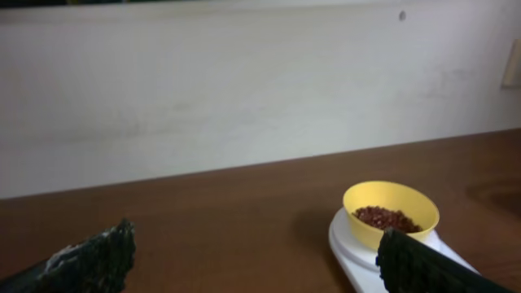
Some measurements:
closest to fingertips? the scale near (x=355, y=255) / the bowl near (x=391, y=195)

the scale

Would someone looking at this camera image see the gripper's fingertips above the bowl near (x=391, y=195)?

no

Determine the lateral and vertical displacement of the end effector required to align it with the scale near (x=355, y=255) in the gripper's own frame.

0.126 m right and 0.212 m down

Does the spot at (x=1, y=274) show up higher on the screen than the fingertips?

no

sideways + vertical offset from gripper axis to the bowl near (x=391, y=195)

0.205 m right and 0.177 m down

